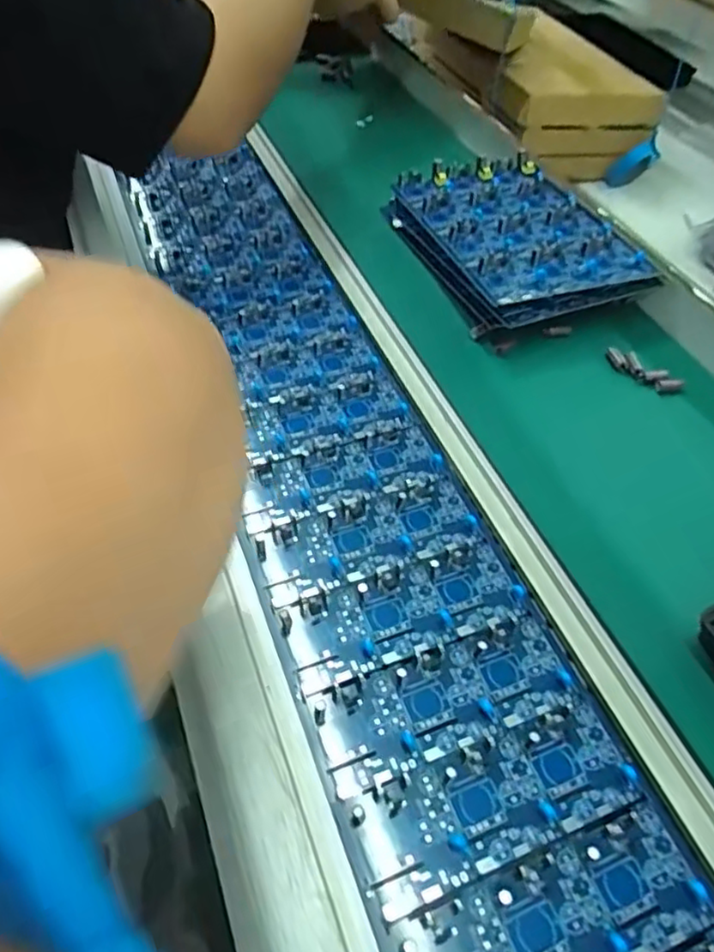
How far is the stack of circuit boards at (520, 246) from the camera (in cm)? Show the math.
Edge pixels: (382, 209), (659, 280)
Real size ≈ 23.5 cm
Size in pixels = √((659 − 382)² + (280 − 209)²) = 286 px
Focal length ≈ 640 px
Depth = focal length × real size / size in pixels = 640 × 23.5 / 286 = 52.6 cm
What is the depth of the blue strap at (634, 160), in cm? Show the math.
Edge pixels: (605, 184), (657, 146)
Real size ≈ 8.4 cm
Size in pixels = √((657 − 605)² + (184 − 146)²) = 64 px
Depth = focal length × real size / size in pixels = 640 × 8.4 / 64 = 84.0 cm
